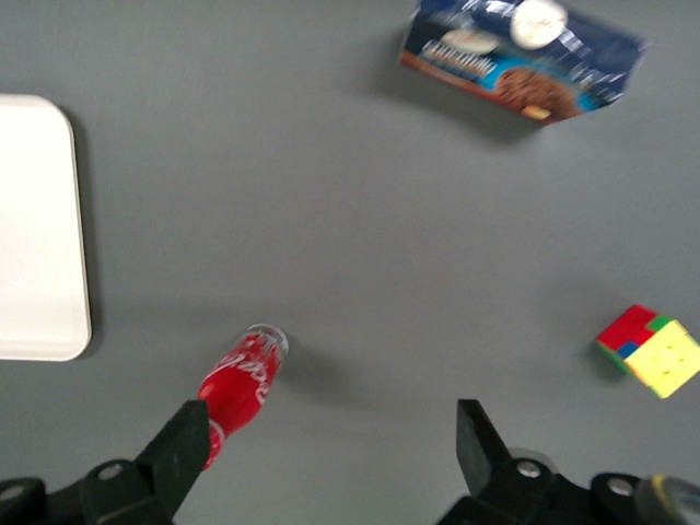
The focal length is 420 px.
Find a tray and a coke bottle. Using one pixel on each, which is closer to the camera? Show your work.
Tray: pixel (38, 230), depth: about 42.5 cm
Coke bottle: pixel (242, 385), depth: about 33.3 cm
Compare the depths: 33.3 < 42.5
Answer: coke bottle
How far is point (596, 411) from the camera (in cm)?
45.5
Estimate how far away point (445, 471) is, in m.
0.472
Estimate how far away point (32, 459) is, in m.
0.476
